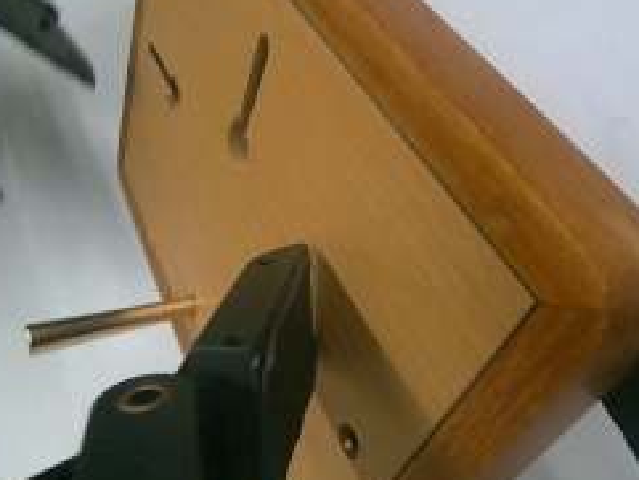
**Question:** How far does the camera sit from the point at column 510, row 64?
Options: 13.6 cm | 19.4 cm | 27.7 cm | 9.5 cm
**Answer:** 19.4 cm

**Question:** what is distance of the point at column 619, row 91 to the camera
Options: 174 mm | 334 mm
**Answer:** 174 mm

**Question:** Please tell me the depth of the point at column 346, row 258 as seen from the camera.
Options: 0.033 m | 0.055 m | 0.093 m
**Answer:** 0.093 m

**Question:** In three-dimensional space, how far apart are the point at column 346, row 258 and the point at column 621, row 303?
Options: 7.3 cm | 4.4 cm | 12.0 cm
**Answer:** 4.4 cm

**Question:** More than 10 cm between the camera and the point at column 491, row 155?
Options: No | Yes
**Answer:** No

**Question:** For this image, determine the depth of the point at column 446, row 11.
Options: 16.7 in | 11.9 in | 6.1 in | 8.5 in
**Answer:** 8.5 in

